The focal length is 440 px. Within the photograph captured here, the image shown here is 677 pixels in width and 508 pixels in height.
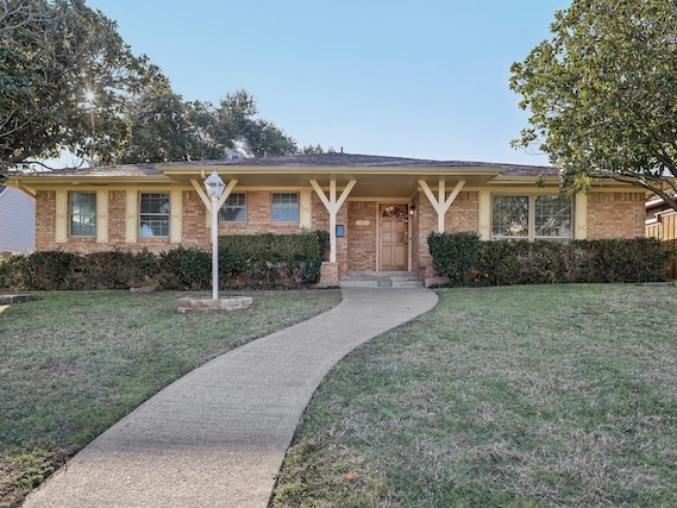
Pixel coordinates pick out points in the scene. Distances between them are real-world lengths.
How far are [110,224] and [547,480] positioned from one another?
12635mm

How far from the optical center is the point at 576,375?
405cm

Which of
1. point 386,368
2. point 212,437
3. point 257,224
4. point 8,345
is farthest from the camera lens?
point 257,224

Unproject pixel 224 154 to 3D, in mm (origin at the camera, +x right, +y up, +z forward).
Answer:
(-6442, 5630, 24952)

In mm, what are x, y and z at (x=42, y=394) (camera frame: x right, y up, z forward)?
(-2453, -1162, 3643)

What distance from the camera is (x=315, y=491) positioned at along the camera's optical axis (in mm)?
2270

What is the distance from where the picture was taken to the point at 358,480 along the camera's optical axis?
2.36 meters

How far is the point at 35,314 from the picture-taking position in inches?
285

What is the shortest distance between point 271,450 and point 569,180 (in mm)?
9424

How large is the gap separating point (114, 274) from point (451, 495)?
1080 cm

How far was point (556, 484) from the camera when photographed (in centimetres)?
232

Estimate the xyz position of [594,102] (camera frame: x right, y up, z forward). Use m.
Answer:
(5.00, 2.96, 8.78)

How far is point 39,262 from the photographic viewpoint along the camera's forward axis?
1118 cm

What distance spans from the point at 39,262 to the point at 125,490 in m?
11.1

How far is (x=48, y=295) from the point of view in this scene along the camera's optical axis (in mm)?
9740

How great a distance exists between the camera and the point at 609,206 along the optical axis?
12411 millimetres

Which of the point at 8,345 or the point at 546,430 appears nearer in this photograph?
the point at 546,430

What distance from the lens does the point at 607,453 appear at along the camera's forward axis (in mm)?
2655

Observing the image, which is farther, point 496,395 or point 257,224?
point 257,224

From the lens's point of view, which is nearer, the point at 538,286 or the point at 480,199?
the point at 538,286

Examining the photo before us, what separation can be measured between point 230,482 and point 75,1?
10179 millimetres

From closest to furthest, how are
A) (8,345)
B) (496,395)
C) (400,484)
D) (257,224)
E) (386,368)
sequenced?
(400,484)
(496,395)
(386,368)
(8,345)
(257,224)

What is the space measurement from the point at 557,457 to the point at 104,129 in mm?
10914
